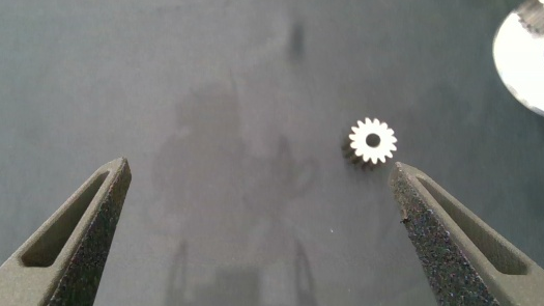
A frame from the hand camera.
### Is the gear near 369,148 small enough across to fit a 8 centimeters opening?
Yes.

